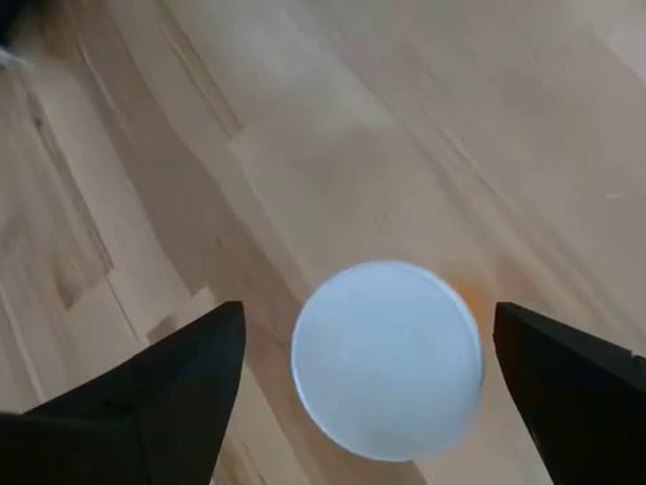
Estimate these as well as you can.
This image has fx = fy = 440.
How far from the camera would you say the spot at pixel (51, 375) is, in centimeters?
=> I'd estimate 24.2 centimeters.
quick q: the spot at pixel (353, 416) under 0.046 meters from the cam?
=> No
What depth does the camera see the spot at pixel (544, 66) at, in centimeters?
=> Maybe 14.9 centimeters.
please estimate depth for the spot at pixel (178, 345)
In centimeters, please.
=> It's about 8.0 centimeters away.
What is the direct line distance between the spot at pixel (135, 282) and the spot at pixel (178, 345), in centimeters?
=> About 15.6 centimeters, straight-line.
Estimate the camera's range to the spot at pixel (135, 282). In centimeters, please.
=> Looks like 22.1 centimeters.
